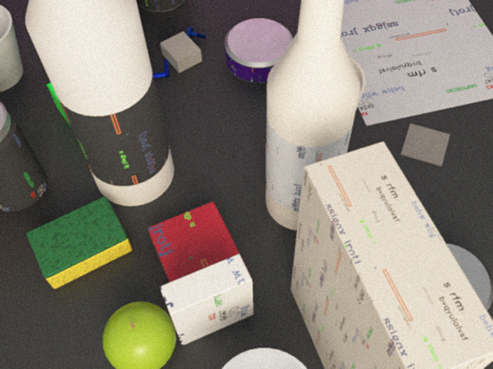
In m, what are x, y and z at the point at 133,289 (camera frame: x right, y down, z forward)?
(-0.113, 0.105, 0.583)

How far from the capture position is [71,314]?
0.570 meters

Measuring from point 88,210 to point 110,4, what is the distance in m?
0.235

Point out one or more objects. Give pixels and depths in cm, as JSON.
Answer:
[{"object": "box", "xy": [209, 298], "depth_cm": 48.8}, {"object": "block", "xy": [181, 51], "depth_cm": 73.1}]

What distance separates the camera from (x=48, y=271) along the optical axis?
0.561m

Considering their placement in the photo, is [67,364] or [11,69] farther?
[11,69]

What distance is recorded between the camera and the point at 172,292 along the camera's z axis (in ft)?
1.604

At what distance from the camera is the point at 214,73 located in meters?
0.737

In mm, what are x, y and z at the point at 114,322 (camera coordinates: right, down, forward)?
(-115, 121, 508)

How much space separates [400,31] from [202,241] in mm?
406

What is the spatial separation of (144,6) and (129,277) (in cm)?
39.6

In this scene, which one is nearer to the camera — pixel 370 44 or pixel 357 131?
pixel 357 131

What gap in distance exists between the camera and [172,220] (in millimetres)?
591

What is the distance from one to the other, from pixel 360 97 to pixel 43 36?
0.300 meters

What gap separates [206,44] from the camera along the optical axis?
0.765 metres

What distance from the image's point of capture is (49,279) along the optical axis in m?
0.565

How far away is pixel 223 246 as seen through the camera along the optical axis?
0.574 metres

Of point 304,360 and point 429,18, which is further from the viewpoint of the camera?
point 429,18
